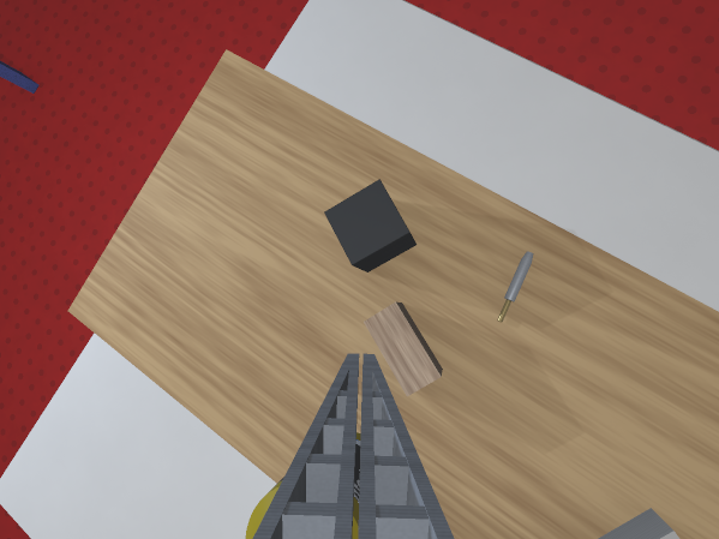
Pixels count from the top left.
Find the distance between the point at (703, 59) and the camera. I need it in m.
0.922 m
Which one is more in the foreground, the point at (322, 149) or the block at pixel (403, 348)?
The block at pixel (403, 348)
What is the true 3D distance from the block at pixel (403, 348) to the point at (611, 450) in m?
0.163 m
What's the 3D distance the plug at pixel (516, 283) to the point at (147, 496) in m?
0.360 m
